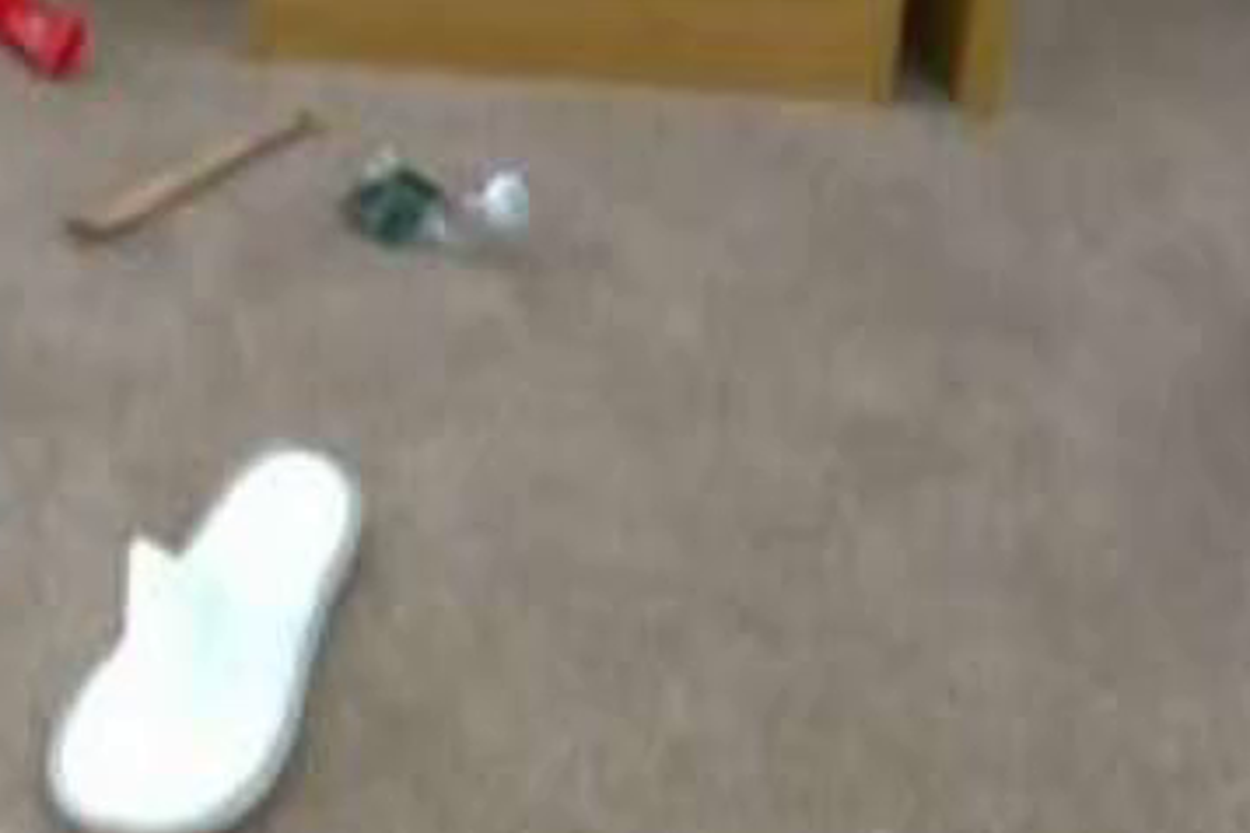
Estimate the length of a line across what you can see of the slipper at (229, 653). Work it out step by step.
True span ≈ 9.5 cm
Edge pixels: (127, 611), (305, 685)
Span in the image = √((305 - 127)² + (685 - 611)²) = 193 px
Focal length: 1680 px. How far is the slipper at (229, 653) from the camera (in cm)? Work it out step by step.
Depth = focal length · true span / span in the image = 1680 · 9.5 / 193 = 82.7 cm
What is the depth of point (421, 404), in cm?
110.2
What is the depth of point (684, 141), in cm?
145.6
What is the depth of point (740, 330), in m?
1.211
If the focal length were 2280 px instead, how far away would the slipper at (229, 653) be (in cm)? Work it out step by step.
Depth = focal length · true span / span in the image = 2280 · 9.5 / 193 = 112.2 cm
